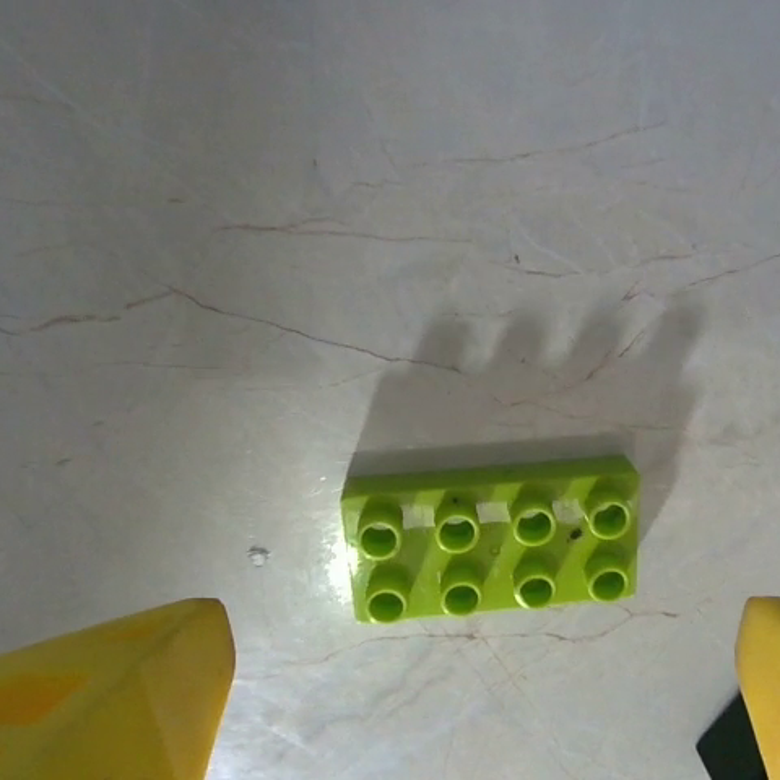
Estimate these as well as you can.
Input: In the approach direction, what's the distance between the fingertips and the flat lime-green plate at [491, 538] in millimeters? No need to be exact. Leave out the unit.
Output: 42
Input: lateral delta fingertips to the flat lime-green plate
Measure in millimeters. No need to be exact. Leave out the unit. Count left as positive.
Output: -2
